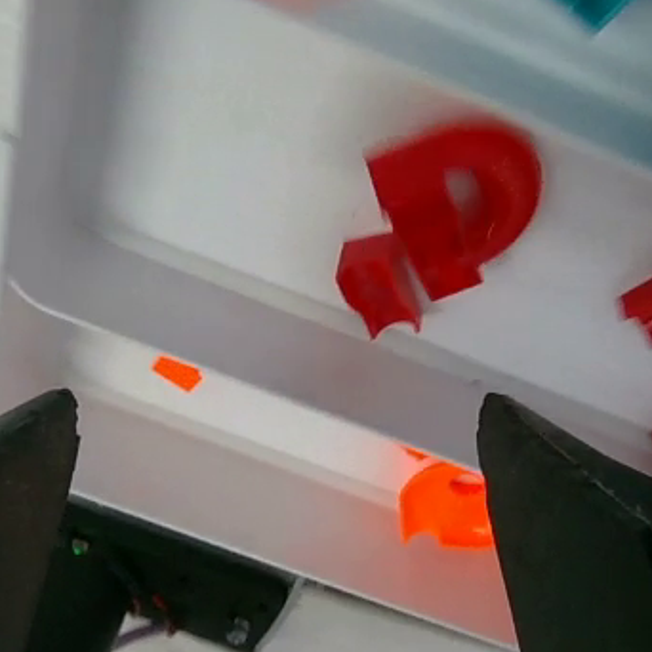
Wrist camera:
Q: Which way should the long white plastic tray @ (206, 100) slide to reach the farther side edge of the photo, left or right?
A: right
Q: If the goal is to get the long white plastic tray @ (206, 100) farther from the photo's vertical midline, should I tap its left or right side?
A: right
